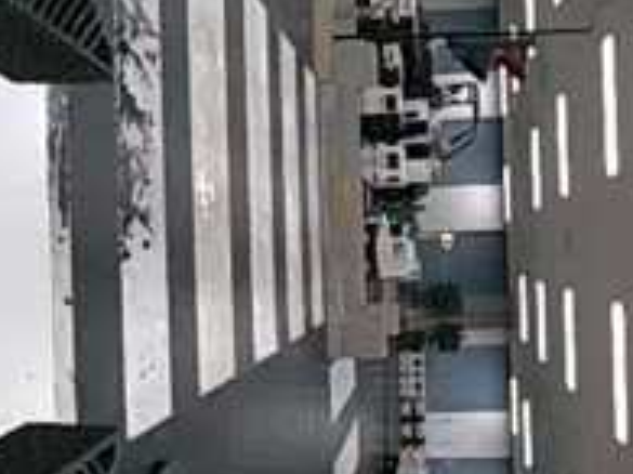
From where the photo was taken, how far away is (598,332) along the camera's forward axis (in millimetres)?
6908

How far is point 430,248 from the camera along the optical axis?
13.028 meters

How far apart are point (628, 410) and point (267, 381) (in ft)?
11.141

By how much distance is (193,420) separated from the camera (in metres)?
3.071

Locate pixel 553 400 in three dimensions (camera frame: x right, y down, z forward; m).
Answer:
(3.281, 2.268, 9.476)

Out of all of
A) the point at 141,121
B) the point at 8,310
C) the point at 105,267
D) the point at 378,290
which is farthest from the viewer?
the point at 378,290

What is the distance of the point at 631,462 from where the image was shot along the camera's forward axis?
18.816ft

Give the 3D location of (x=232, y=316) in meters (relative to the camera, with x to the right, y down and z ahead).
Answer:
(-0.429, 0.413, 3.697)

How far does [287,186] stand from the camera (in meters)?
5.129

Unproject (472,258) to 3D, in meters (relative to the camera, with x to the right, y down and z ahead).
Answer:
(2.899, 0.390, 12.892)

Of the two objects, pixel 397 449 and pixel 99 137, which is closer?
pixel 99 137

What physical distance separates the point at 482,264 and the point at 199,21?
1027.1 centimetres

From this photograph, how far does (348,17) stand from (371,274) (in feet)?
11.964

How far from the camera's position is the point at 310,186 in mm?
6014

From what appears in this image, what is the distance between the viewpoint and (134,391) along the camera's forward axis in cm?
252.6

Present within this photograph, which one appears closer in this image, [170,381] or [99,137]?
[99,137]

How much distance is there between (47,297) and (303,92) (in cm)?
537.0

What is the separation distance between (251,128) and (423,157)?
19.960 ft

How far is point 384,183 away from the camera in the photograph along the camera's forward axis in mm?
9392

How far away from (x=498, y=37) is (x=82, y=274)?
5182mm

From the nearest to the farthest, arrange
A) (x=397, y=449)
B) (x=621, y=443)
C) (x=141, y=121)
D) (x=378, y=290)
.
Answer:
(x=141, y=121)
(x=621, y=443)
(x=378, y=290)
(x=397, y=449)

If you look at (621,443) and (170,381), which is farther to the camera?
(621,443)

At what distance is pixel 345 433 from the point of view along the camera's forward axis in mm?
7573
